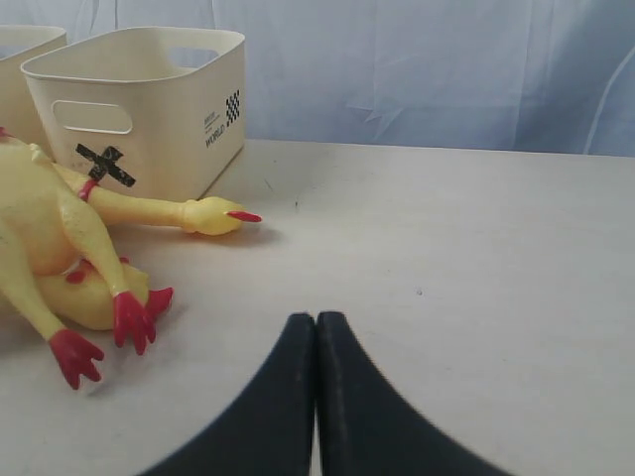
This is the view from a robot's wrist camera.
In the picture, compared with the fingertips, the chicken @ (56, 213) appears higher.
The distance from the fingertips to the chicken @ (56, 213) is 31.3 centimetres.
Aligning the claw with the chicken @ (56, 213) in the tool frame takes 18.9 centimetres left and 5.3 centimetres down.
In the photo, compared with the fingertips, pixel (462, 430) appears lower.
